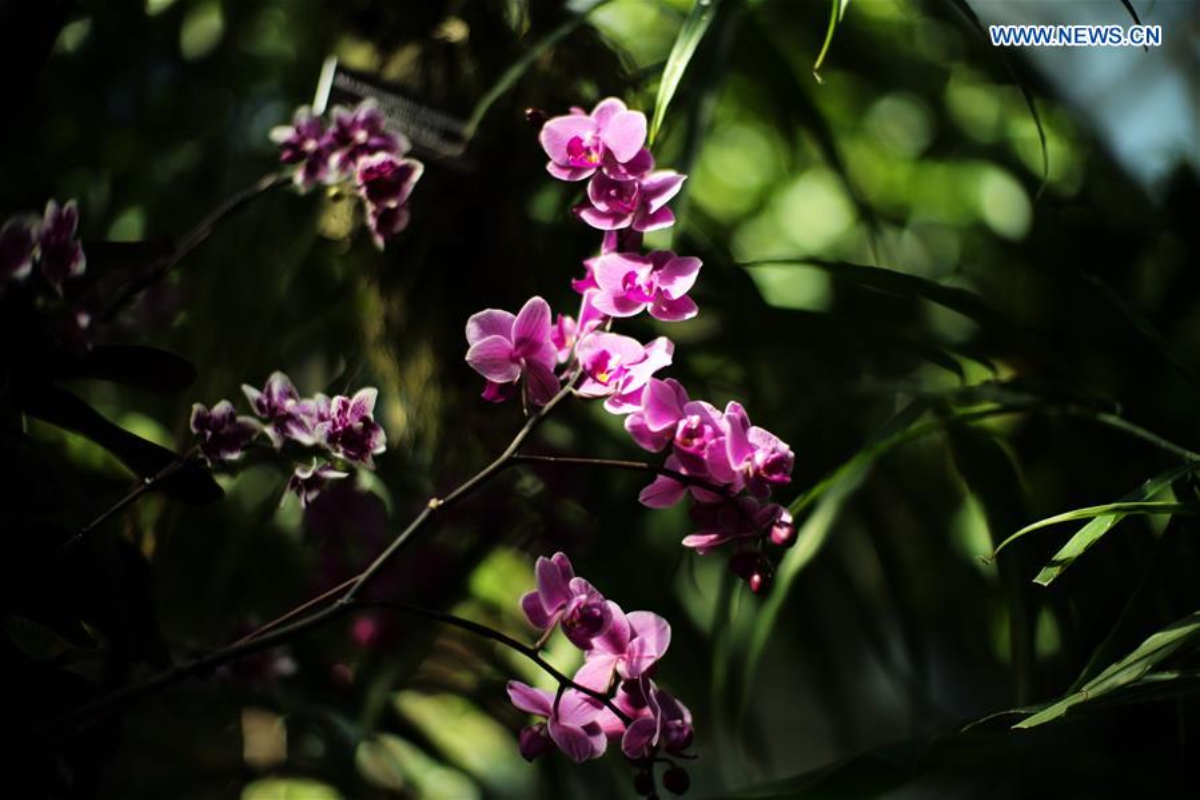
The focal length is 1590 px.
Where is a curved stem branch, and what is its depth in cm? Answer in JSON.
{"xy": [318, 617], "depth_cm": 70.1}
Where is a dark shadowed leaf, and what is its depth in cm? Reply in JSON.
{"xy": [119, 444], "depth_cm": 76.0}
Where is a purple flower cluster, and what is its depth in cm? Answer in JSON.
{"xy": [628, 362], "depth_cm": 71.1}
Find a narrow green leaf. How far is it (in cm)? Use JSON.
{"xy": [832, 508], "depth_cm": 98.8}
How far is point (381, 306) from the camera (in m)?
1.132
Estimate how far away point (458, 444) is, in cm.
111.3
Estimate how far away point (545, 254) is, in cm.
109.3
